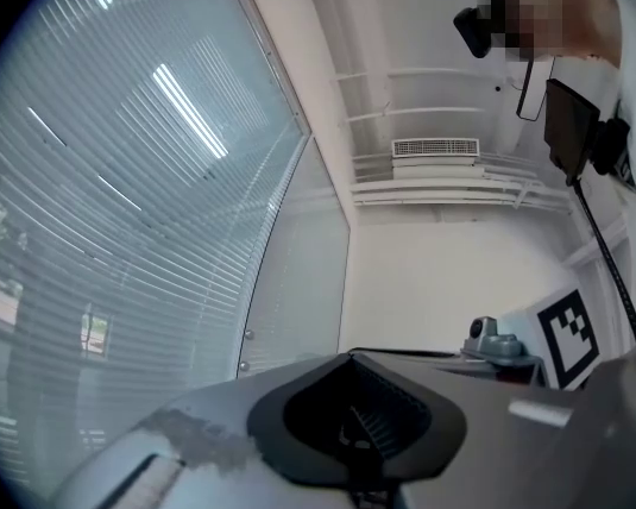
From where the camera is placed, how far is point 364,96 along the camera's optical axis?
1.576 meters

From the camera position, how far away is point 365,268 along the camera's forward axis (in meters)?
1.927

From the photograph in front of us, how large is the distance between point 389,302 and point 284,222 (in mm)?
1339

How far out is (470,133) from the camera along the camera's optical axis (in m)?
1.472

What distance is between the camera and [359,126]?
6.211 feet

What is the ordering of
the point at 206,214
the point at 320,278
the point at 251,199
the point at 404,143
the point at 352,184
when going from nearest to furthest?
the point at 206,214
the point at 251,199
the point at 320,278
the point at 404,143
the point at 352,184

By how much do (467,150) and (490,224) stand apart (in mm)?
1075

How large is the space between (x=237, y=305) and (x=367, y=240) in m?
1.790

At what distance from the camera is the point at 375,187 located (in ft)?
6.005

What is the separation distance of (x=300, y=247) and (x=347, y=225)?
109.3 cm

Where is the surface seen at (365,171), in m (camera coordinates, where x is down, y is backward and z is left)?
(-1.101, -2.188, -0.604)

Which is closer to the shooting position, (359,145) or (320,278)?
(320,278)

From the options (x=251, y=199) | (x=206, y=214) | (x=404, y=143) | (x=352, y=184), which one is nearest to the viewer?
(x=206, y=214)

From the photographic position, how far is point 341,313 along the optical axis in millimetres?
1670

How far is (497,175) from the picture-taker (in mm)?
1344

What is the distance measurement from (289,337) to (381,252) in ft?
4.883

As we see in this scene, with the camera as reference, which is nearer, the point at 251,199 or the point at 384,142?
the point at 251,199

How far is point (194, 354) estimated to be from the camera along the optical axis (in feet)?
1.347

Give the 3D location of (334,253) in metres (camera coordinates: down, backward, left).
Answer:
(-0.005, -1.533, -0.142)

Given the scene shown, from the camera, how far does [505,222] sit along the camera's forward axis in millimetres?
1602

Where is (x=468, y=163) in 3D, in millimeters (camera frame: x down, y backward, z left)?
(-994, -1379, -1554)

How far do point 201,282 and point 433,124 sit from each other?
256.2 centimetres

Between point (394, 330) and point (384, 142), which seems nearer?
point (394, 330)
